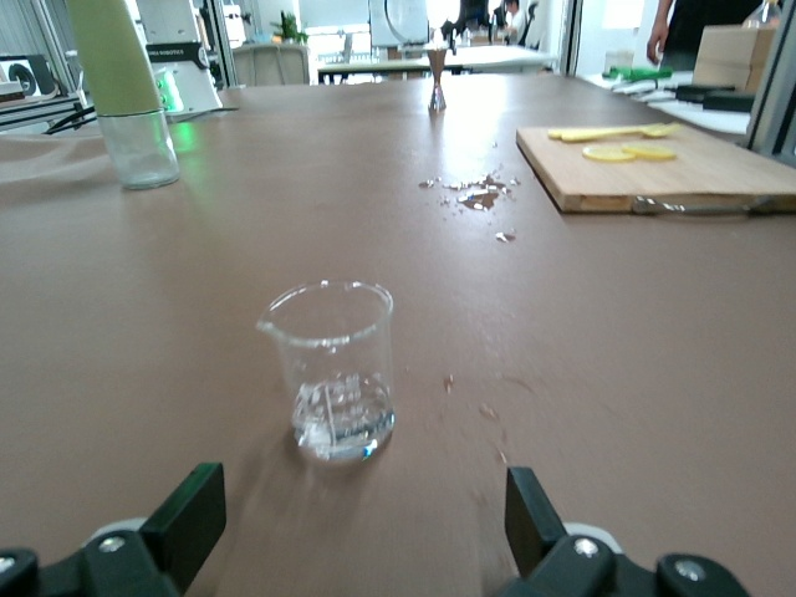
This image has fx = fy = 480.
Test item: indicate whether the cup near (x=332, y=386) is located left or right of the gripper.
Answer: left
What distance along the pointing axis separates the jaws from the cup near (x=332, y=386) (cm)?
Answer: 5.0
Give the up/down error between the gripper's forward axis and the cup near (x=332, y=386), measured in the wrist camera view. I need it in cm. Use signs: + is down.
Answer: -1.7
